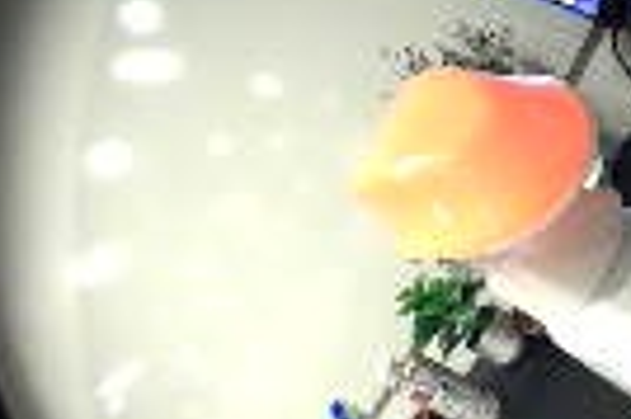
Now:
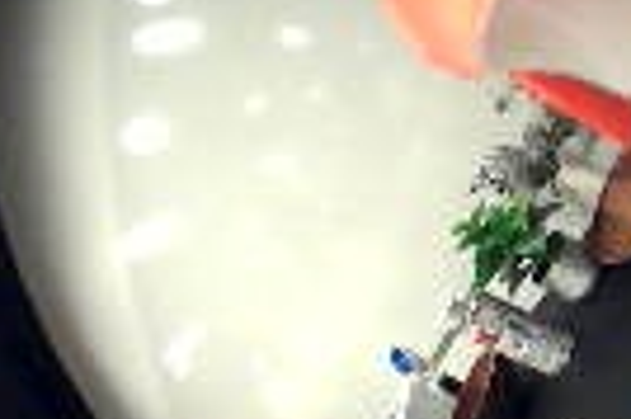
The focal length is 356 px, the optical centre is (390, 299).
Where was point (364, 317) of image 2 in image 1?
[306, 370]
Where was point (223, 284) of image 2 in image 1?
[168, 323]
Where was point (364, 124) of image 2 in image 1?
[323, 186]
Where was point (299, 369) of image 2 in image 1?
[236, 415]
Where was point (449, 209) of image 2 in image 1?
[393, 275]
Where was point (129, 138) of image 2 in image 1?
[94, 160]
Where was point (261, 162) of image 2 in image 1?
[220, 209]
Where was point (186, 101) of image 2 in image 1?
[155, 138]
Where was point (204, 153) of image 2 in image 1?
[166, 192]
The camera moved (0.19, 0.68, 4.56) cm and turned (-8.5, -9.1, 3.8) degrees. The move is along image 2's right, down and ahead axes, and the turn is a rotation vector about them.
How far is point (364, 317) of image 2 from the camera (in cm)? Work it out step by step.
In image 1: (306, 370)
Lens distortion: small
Corrected for the turn = (306, 370) rotated by (8.5, 9.1, -3.8) degrees = (368, 319)
Disparity in x = 368 − 364 = 4 px, too small to triangulate
Estimated depth ≈ 104.4 cm
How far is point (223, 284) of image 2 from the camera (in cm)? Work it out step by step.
In image 1: (168, 323)
Lens distortion: too large to triangulate
Estimated depth ≈ 118.5 cm
